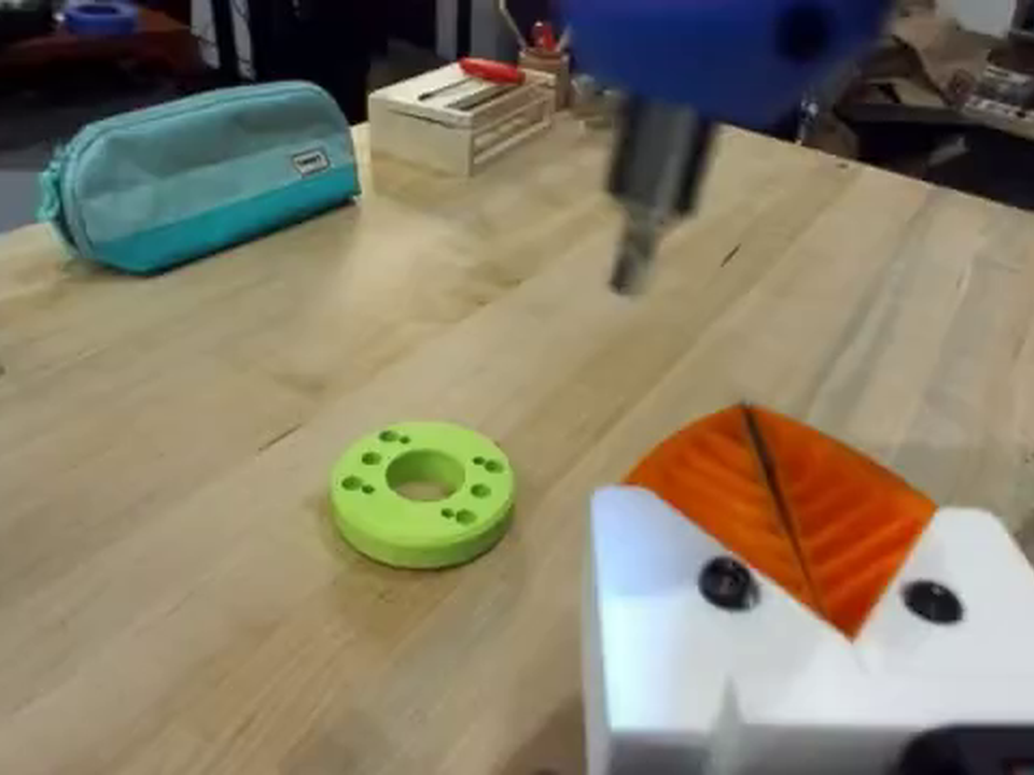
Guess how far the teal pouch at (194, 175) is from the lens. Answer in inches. 21.0 in
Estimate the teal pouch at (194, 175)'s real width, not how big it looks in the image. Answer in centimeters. 10.1 cm
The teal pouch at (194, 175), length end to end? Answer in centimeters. 22.1 cm
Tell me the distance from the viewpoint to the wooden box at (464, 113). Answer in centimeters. 68.3 cm
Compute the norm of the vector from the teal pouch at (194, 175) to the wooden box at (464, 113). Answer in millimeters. 243 mm
